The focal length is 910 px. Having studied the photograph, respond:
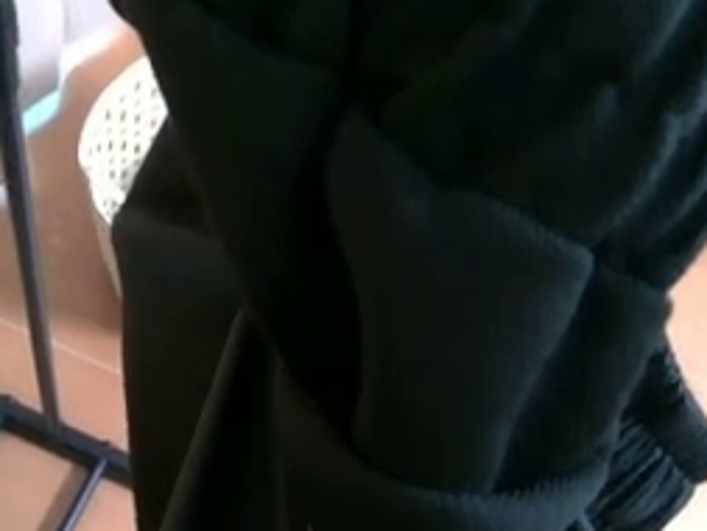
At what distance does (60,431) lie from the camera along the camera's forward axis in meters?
1.252

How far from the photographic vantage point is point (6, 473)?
124.3 cm

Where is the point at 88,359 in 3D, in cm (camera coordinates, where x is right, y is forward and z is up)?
(-40.5, 136.2, -14.3)

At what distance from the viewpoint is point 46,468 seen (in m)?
1.260

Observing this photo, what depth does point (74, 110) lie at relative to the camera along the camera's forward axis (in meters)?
1.611

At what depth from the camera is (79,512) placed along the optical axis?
1.230 m

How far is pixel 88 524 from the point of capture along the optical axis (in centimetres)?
122.7

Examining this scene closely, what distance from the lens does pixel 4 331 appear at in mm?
1359

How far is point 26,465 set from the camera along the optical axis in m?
1.255

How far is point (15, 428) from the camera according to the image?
1271mm
